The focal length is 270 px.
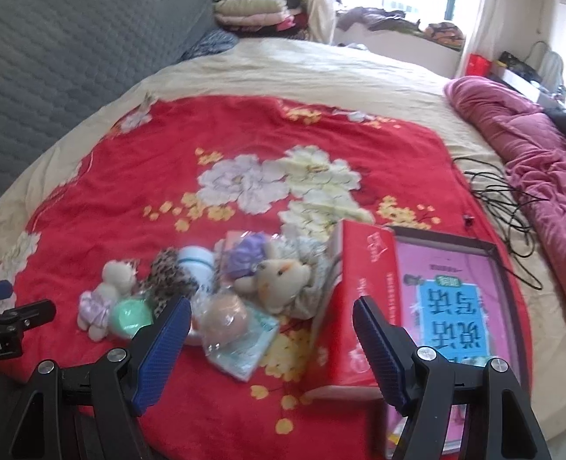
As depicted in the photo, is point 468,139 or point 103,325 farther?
point 468,139

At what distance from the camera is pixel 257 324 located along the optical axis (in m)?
0.27

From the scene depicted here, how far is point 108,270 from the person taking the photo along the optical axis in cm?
27.8

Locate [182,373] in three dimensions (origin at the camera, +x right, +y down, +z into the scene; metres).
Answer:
(-0.103, 0.148, 0.236)

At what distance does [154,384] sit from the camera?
0.07 m

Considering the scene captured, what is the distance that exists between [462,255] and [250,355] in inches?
13.89

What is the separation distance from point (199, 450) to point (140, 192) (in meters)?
0.40

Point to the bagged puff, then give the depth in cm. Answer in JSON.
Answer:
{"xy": [224, 317], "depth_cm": 23.7}

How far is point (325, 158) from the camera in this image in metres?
0.52

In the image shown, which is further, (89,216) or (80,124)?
(80,124)

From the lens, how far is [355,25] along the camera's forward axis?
2076 mm

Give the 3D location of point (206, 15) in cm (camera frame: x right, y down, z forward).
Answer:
(-46.2, -134.0, 124.2)

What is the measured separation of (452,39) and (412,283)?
3.09 metres

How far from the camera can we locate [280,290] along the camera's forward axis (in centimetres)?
27.4

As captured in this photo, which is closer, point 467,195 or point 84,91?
point 467,195

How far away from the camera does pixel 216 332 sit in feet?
0.76

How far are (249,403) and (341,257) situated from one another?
172 mm

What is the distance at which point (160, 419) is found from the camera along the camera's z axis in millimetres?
196
